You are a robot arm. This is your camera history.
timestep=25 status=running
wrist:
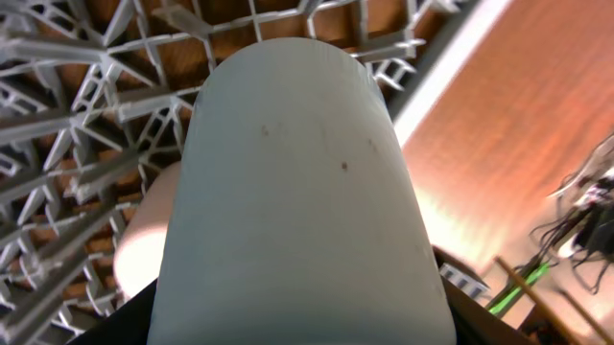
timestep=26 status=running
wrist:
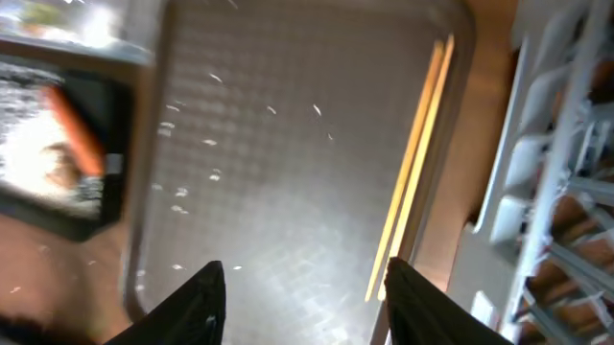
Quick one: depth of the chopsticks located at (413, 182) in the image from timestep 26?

28.0 cm

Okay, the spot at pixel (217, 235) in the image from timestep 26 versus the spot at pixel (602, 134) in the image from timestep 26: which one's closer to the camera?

The spot at pixel (602, 134) in the image from timestep 26

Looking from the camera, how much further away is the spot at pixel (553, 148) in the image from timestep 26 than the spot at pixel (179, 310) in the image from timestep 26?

10.2 cm

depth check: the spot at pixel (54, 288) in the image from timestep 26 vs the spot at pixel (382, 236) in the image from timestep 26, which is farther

The spot at pixel (54, 288) in the image from timestep 26

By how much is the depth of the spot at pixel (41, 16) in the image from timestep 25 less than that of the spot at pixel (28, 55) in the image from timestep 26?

17.6 cm

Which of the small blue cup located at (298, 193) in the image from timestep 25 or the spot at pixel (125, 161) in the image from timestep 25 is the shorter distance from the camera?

The small blue cup located at (298, 193) in the image from timestep 25

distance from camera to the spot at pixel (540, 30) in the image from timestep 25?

25.3 cm

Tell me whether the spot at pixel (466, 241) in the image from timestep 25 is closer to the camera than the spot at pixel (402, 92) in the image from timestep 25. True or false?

False

